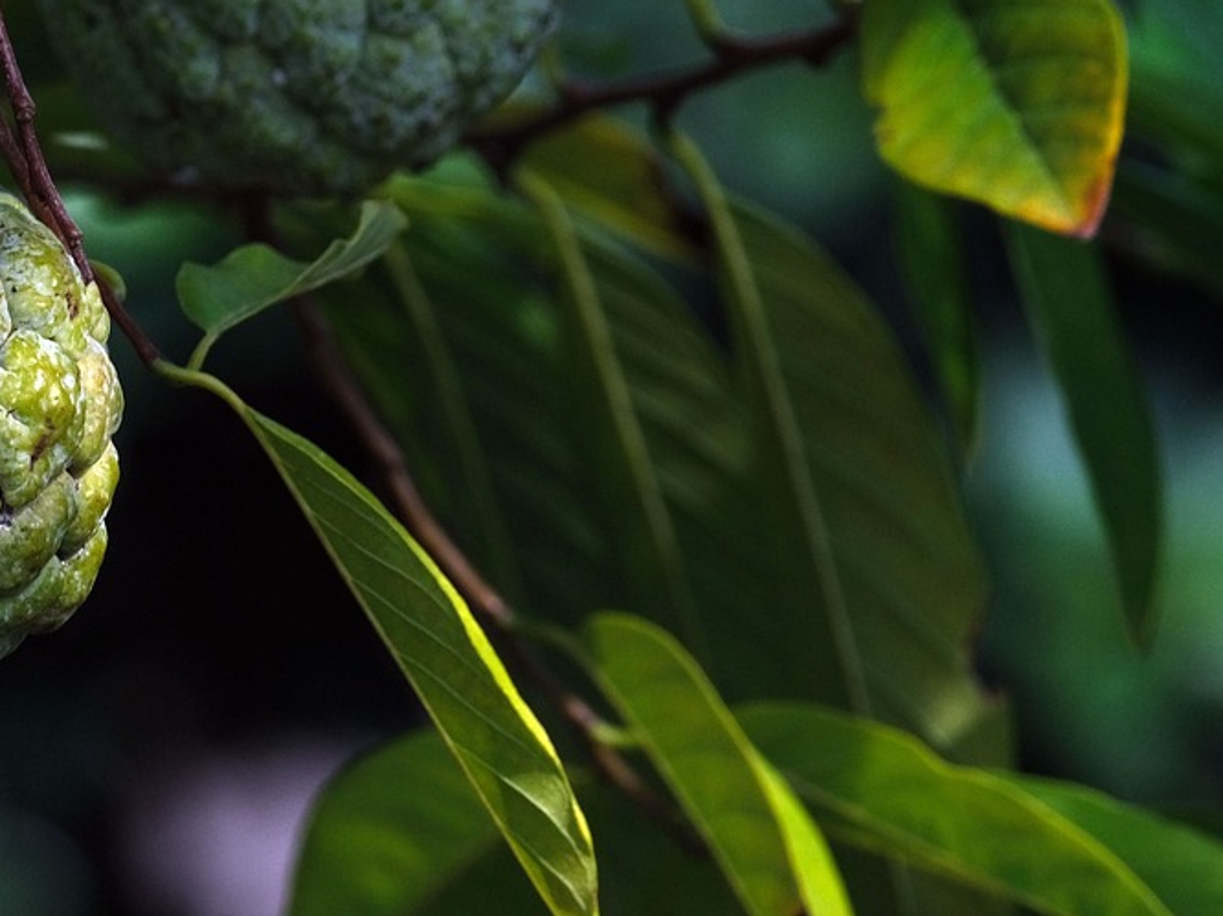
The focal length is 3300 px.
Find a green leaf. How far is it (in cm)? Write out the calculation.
Pixel: (1099, 406)
Edge pixels: (1047, 232), (1150, 637)
Apparent size = sqrt((1150 - 1047)^2 + (637 - 232)^2) = 418 px
True size ≈ 6.5 cm
Distance from the camera = focal length * true size / apparent size = 3300 * 6.5 / 418 = 51.3 cm
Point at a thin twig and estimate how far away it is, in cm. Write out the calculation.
Pixel: (461, 562)
Edge pixels: (292, 298), (696, 848)
Apparent size = sqrt((696 - 292)^2 + (848 - 298)^2) = 682 px
True size ≈ 9.7 cm
Distance from the camera = focal length * true size / apparent size = 3300 * 9.7 / 682 = 46.9 cm
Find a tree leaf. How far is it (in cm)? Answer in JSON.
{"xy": [441, 667], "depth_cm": 37.9}
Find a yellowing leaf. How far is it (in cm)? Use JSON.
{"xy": [998, 72], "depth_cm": 45.1}
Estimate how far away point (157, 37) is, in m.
0.433
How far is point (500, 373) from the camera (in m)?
0.564
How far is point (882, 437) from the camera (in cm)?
53.1
